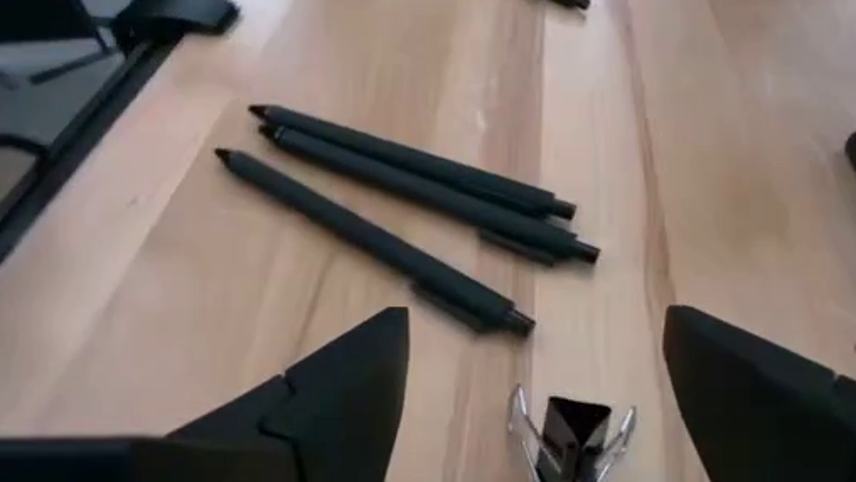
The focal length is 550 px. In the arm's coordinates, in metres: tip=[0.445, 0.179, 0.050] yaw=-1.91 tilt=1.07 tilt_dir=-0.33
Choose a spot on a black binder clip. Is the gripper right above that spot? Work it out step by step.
Black binder clip: at (573, 442)
Going straight down, the gripper lands at: (522, 431)
Offset right in the picture ~ 0.008 m
Offset up in the picture ~ -0.014 m
Picture right, in the arm's axes = (cos(yaw), sin(yaw)) = (cos(-1.91), sin(-1.91)) = (-0.333, -0.943)
Picture up, in the arm's axes = (-sin(yaw), cos(yaw)) = (0.943, -0.333)
Move = offset right * picture right + offset up * picture up = 0.008 * (-0.333, -0.943) + (-0.014) * (0.943, -0.333) = (-0.016, -0.003) m
Target = tip + move = (0.445, 0.179) + (-0.016, -0.003) = (0.429, 0.176) m
Distance to move = sqrt((-0.016)**2 + (-0.003)**2) = 0.016 m
Lined up (within 0.02 m)? 0.016 < 0.02, so yes
